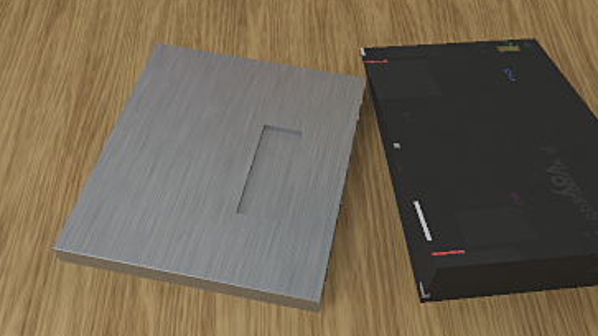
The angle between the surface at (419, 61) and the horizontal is 12 deg.
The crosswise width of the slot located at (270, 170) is 2.3 centimeters.
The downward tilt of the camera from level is 54 deg.
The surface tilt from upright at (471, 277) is 0 deg.
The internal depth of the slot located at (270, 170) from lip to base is 0.4 centimeters.
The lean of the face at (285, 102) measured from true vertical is 90 deg.
